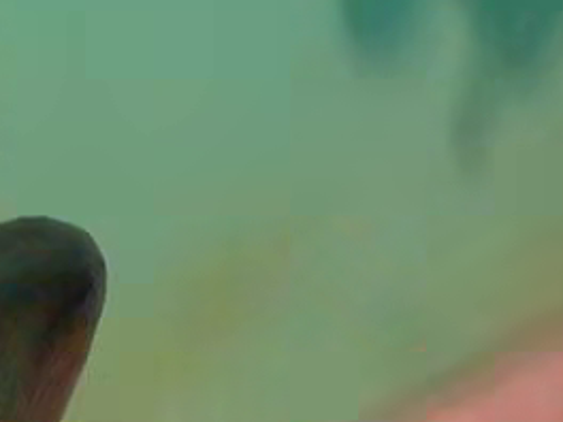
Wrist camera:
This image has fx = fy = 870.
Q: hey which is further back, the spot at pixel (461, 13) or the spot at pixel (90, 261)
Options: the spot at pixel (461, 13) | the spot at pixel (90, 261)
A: the spot at pixel (461, 13)
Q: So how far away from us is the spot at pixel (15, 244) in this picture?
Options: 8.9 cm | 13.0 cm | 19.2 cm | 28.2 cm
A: 8.9 cm
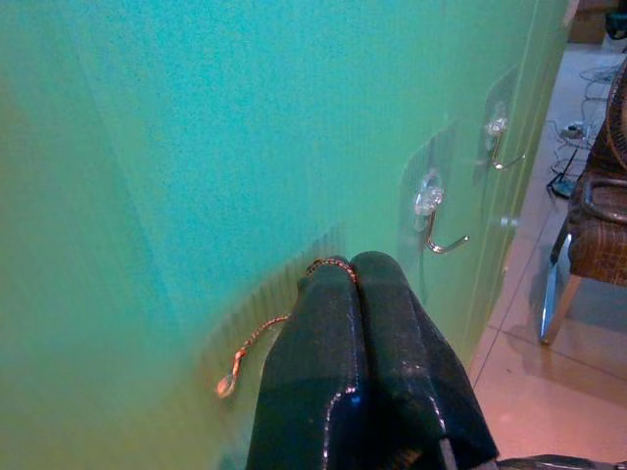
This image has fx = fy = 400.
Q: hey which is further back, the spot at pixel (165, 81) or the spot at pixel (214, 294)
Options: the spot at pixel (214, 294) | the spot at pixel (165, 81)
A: the spot at pixel (214, 294)
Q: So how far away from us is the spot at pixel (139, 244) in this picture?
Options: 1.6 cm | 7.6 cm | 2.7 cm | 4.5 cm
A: 7.6 cm
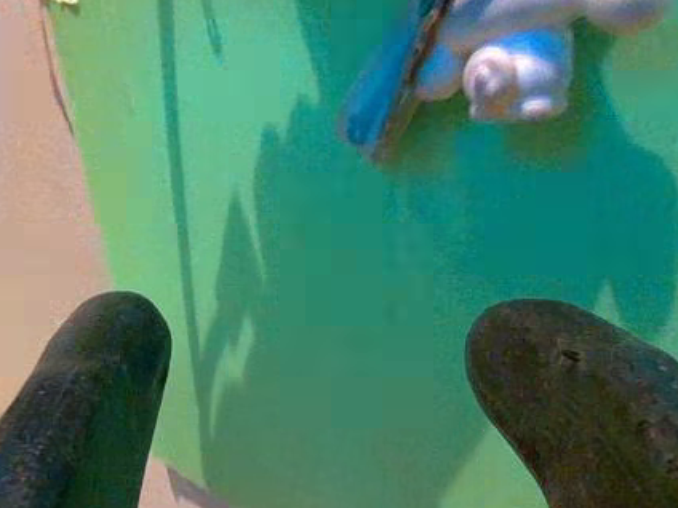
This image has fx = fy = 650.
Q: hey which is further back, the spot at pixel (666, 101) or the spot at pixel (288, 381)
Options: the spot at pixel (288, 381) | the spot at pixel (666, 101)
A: the spot at pixel (288, 381)
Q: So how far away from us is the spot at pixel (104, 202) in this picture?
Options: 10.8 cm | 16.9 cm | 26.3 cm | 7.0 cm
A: 26.3 cm
